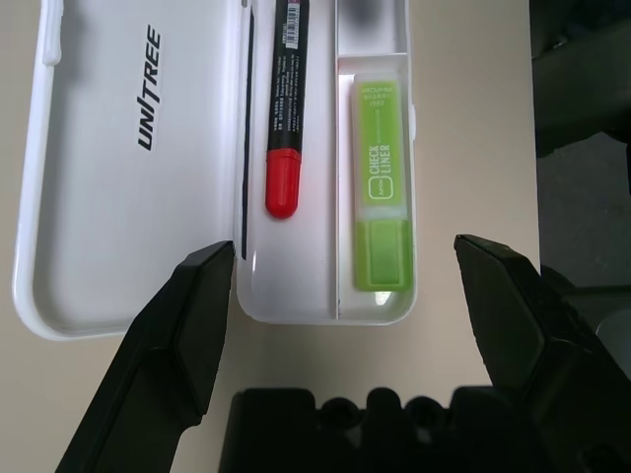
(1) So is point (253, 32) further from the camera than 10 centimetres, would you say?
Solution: yes
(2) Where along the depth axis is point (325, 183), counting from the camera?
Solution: Approximately 19.5 centimetres.
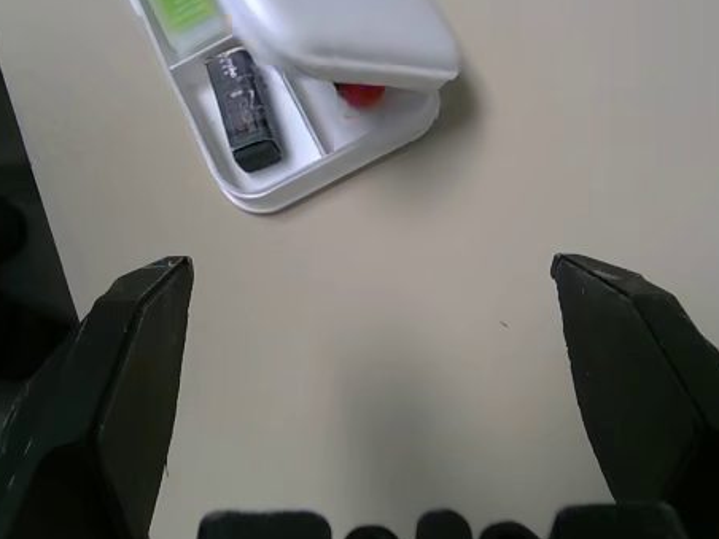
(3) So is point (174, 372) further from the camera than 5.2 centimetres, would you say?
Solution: yes
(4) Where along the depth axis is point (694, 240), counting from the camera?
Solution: Approximately 20.6 centimetres.
